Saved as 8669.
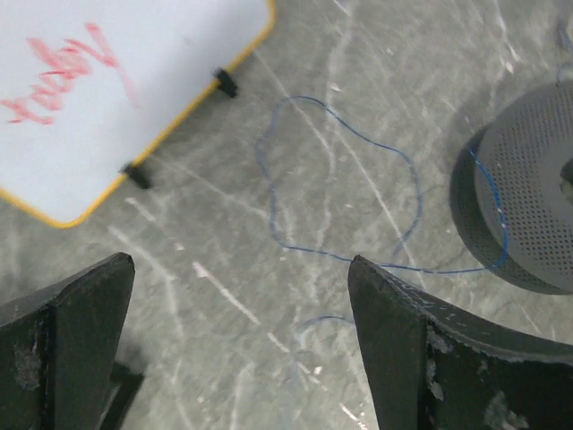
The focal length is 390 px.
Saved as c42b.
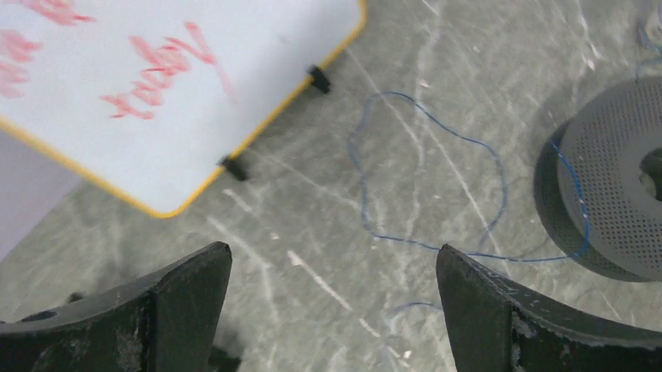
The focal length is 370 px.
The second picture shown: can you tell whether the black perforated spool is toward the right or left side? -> right
